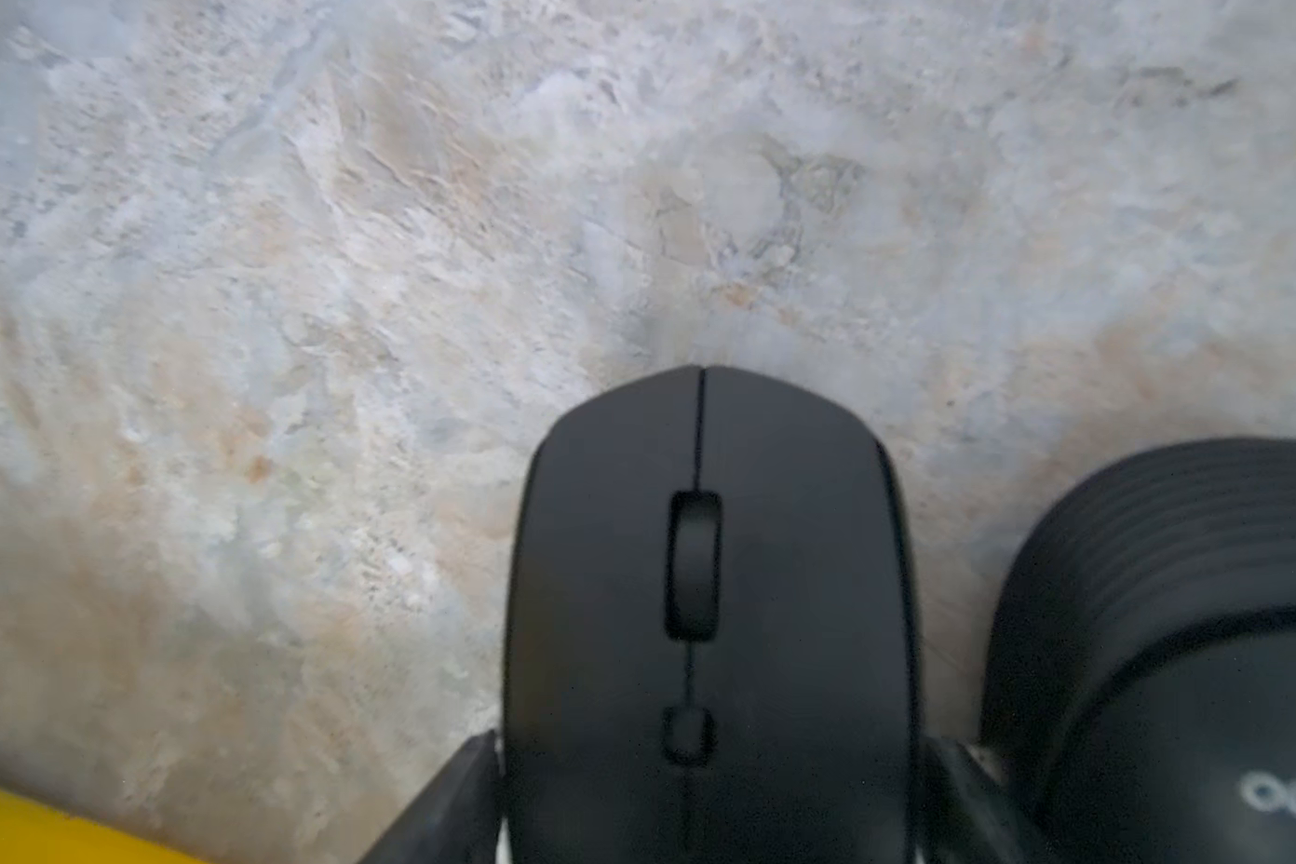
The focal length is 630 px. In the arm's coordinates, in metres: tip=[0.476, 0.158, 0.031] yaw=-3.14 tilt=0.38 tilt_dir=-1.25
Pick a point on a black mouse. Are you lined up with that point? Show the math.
Black mouse: pixel (700, 613)
Spot straight below the gripper: (736, 774)
Error right in the picture ≈ -0.004 m
Error up in the picture ≈ 0.028 m
Picture right, in the arm's axes = (cos(yaw), sin(yaw)) = (cos(-3.14), sin(-3.14)) = (-1.000, -0.002)
Picture up, in the arm's axes = (-sin(yaw), cos(yaw)) = (0.002, -1.000)
Move = error right × picture right + error up × picture up = -0.004 × (-1.000, -0.002) + 0.028 × (0.002, -1.000) = (0.004, -0.028) m
Target = tip + move = (0.476, 0.158) + (0.004, -0.028) = (0.480, 0.130) m
Length of the move = √(0.004² + (-0.028)²) = 0.028 m
Lined up (within 0.02 m)? 0.028 ≥ 0.02, so no
